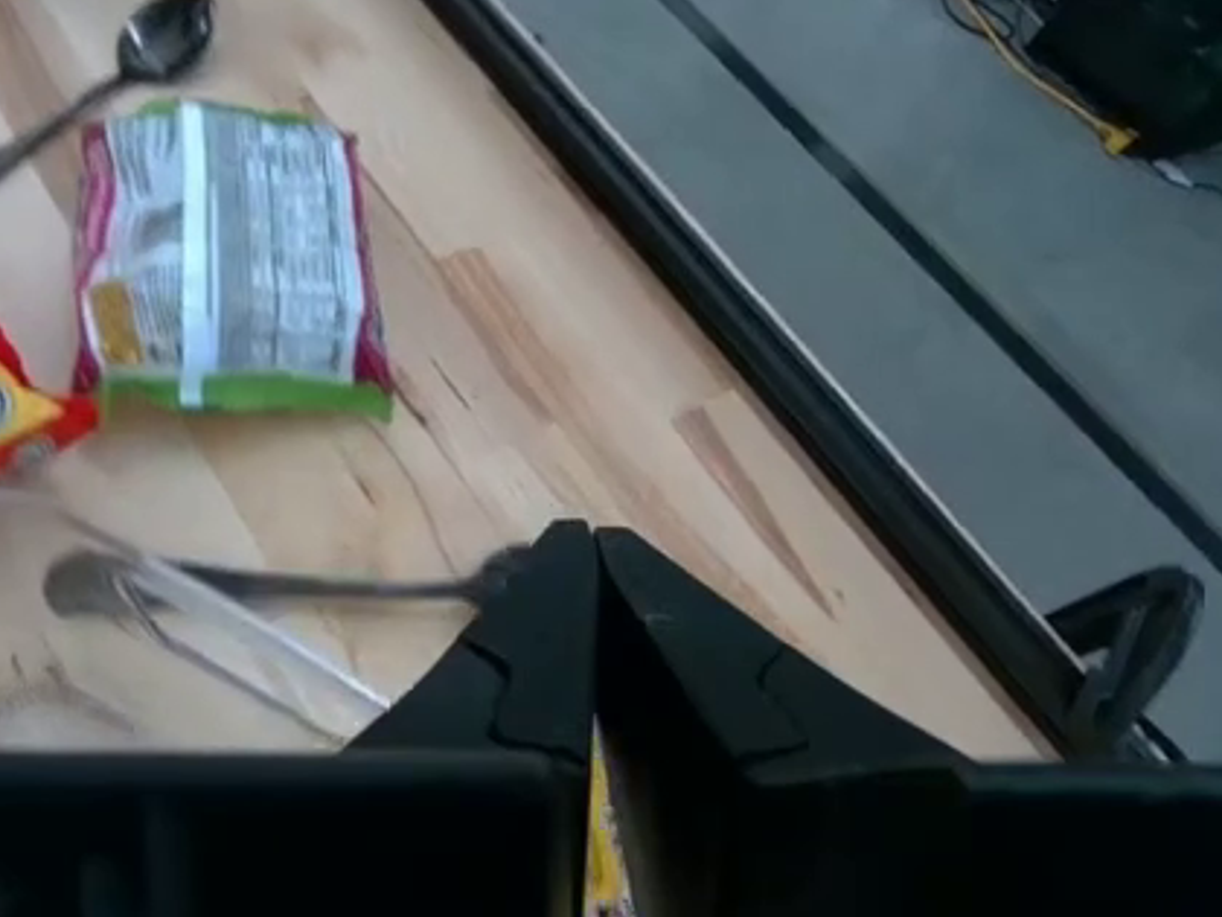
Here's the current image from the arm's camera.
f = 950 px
> Which half of the photo, right or left, would you crop off to keep the green-edged packet at x=222, y=260? Return JSON.
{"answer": "right"}
> Moving the green-edged packet at x=222, y=260 away from the photo's centre by pulling: which side is the puller on, right or left? Return JSON.
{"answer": "left"}
